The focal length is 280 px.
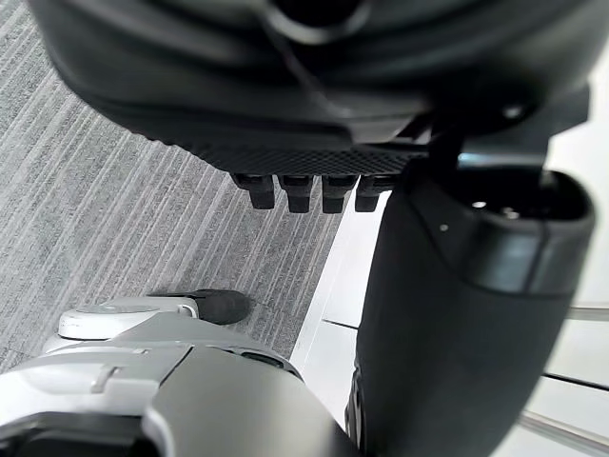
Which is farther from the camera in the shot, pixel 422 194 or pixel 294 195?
pixel 294 195

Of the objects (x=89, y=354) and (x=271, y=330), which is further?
(x=271, y=330)

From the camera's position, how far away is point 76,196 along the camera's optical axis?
20.69 inches

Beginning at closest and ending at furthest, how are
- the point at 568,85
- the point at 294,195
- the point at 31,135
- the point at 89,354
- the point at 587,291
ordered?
1. the point at 568,85
2. the point at 89,354
3. the point at 294,195
4. the point at 587,291
5. the point at 31,135

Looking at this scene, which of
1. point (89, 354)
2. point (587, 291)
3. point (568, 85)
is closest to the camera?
point (568, 85)

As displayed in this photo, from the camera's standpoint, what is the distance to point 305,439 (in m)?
0.065

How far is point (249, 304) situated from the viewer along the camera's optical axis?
608 millimetres

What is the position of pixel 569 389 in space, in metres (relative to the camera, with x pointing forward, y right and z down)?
(0.169, 0.151, 0.088)

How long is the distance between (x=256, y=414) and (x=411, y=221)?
0.053m

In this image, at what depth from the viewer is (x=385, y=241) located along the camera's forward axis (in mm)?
64

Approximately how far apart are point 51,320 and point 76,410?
0.611 meters

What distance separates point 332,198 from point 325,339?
1.430 ft

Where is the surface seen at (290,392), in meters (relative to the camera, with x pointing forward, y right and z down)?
(0.074, -0.007, 0.039)

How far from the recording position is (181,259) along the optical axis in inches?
22.40

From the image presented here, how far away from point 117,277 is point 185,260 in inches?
4.63

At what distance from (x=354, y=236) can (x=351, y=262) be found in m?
0.059

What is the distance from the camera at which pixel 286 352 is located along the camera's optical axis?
2.056ft

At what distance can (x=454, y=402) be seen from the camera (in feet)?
0.187

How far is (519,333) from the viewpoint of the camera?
0.160 ft

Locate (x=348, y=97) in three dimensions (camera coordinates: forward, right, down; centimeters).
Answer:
(4.9, 0.5, -2.5)

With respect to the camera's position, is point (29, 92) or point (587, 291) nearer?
point (587, 291)

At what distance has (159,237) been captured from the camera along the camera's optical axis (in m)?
0.561

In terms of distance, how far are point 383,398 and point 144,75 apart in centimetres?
8.0
